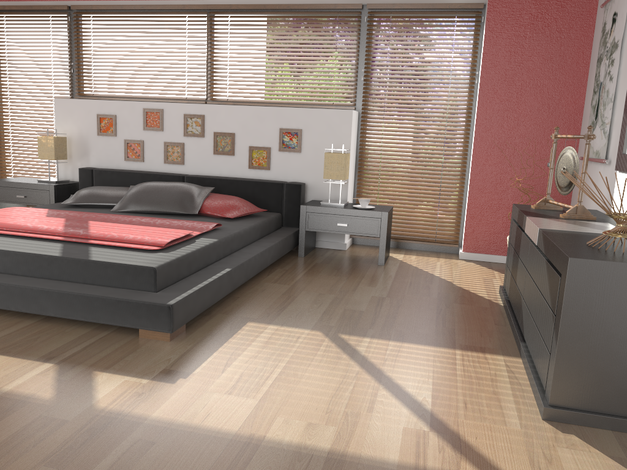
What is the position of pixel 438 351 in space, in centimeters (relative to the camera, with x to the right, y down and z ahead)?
(59, 55, 257)

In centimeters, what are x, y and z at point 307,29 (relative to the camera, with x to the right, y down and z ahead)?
(-6, -182, 480)

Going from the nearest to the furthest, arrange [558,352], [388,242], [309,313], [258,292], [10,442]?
[10,442] < [558,352] < [309,313] < [258,292] < [388,242]

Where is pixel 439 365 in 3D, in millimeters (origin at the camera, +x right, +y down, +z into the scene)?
(561, 580, 2420)

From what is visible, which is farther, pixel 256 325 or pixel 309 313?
pixel 309 313

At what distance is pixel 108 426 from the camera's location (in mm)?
1792

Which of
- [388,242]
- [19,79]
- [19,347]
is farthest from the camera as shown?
[19,79]

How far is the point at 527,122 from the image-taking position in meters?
4.34

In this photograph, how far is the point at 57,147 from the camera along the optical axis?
498 cm

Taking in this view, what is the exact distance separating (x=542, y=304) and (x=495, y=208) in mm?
2355

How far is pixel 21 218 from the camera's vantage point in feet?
11.4

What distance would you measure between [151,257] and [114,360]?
26.6 inches

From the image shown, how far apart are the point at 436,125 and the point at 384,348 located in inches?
105

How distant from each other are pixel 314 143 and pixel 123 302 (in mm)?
2572

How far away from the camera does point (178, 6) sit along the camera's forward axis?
16.5ft

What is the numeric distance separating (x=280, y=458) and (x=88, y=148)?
4.35 metres

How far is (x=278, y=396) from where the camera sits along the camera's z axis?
6.75ft

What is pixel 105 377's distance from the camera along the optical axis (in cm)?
214

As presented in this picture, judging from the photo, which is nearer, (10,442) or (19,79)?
(10,442)

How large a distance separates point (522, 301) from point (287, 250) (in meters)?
1.98

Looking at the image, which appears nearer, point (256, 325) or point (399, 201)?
point (256, 325)

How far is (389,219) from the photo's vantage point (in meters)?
4.30

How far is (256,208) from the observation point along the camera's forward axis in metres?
4.35
